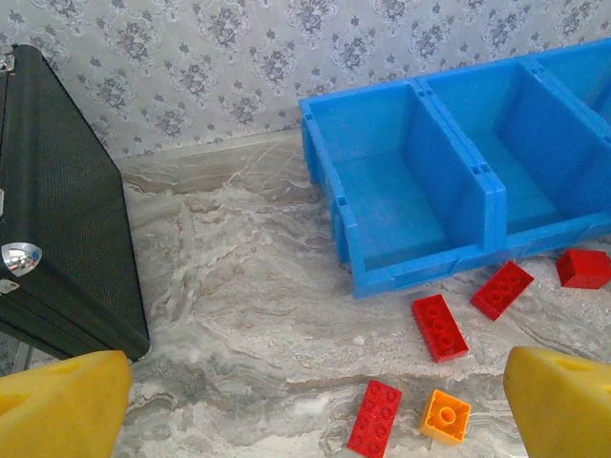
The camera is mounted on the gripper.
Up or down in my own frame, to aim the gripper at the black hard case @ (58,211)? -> down
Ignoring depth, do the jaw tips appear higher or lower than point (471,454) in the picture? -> higher
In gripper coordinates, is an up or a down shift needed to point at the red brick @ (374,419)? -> down
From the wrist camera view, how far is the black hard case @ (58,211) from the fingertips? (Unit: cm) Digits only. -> 29
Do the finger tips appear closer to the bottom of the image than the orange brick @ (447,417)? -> no
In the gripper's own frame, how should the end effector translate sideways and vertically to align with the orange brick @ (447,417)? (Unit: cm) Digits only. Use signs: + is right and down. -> +12, +22
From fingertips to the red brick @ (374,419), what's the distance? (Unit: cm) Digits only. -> 29
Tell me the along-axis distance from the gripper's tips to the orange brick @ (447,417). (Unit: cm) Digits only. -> 15
